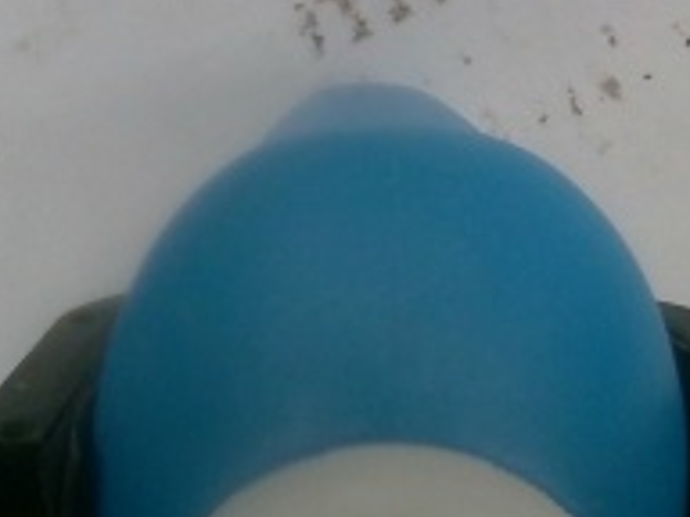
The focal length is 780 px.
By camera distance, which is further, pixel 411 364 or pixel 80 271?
pixel 80 271

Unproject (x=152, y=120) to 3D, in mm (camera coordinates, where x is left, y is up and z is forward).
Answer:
(54, 39, 217)

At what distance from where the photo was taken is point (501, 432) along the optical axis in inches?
2.54

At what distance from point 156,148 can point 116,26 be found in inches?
1.34

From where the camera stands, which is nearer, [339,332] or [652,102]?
[339,332]

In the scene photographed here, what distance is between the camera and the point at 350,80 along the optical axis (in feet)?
0.704

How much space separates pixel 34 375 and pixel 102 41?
0.511 feet

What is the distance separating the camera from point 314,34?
21.2 centimetres

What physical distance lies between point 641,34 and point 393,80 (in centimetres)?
6.6

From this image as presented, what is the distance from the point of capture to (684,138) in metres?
0.218

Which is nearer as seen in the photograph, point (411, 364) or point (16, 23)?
point (411, 364)

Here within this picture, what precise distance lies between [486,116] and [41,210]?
5.08 inches

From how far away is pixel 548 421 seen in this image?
6.6 centimetres

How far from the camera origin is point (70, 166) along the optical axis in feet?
0.723

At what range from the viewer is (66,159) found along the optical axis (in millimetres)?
220

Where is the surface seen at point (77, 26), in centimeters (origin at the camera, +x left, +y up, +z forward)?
(7.3, 6.3, 21.2)

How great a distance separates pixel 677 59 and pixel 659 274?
0.059 meters

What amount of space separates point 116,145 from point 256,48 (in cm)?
4.8

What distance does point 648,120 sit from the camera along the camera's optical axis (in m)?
0.217

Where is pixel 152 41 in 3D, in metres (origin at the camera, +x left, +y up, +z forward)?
(0.053, 0.059, 0.213)

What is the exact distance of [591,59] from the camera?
21.3 centimetres
